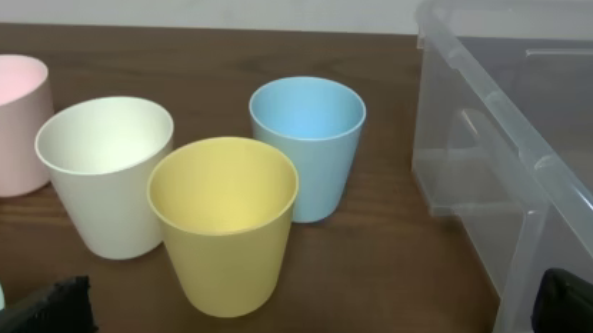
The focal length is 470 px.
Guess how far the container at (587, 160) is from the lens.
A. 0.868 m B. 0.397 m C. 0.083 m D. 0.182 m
B
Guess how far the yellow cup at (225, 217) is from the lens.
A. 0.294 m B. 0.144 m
A
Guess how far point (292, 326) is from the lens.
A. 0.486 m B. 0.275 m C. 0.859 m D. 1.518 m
B
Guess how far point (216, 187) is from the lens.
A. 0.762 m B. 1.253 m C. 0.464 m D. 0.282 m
D
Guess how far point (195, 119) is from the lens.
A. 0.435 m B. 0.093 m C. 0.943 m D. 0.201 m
A
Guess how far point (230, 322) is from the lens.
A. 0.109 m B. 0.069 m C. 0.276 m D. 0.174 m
C
